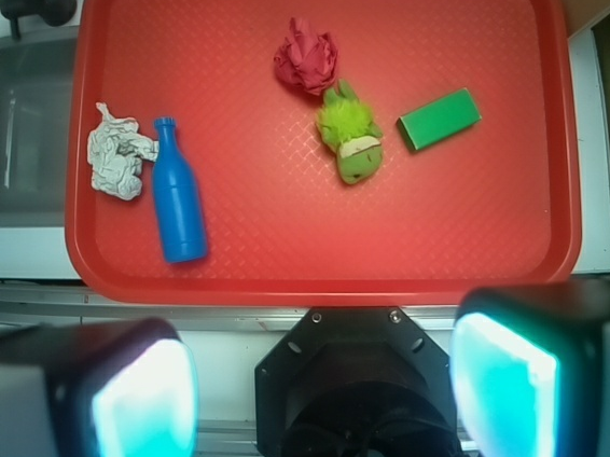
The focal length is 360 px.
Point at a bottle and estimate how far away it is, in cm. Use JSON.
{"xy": [176, 193], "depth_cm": 25.8}
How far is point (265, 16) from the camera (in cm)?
29.4
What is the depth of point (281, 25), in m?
0.29
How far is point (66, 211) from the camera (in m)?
0.27
